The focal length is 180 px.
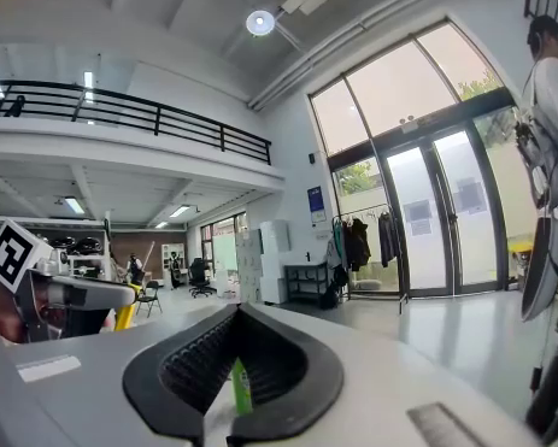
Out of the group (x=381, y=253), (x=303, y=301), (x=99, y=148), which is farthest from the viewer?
(x=303, y=301)

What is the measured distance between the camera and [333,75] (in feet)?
10.588

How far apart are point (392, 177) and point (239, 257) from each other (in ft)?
11.399

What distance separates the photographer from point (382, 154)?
2.848 metres

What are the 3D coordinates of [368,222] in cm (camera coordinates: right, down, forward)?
(146.5, -1.3, 295.7)

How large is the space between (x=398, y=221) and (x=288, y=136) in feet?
8.891

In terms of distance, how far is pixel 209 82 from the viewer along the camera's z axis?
3148 mm

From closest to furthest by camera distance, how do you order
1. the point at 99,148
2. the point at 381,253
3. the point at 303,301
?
the point at 99,148
the point at 381,253
the point at 303,301

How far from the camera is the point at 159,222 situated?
467.9cm

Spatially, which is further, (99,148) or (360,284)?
(360,284)

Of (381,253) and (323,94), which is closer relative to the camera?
(381,253)

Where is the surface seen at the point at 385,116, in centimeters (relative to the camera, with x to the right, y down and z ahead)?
(190.6, -179.6, 277.1)

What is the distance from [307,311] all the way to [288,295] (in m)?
0.711

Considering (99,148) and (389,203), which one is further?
(389,203)

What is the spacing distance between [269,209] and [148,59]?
414.4 centimetres

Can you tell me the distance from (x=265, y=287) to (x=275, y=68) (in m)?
5.227

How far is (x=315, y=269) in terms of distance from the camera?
127.40 inches

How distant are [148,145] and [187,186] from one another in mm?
1091

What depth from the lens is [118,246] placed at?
14.337 ft

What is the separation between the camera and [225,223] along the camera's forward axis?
5.542 metres

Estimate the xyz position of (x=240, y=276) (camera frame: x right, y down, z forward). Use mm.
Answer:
(-880, 1263, 4149)

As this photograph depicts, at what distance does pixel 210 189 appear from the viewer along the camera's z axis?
391.6cm

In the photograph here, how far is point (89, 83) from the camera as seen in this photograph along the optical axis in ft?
6.329
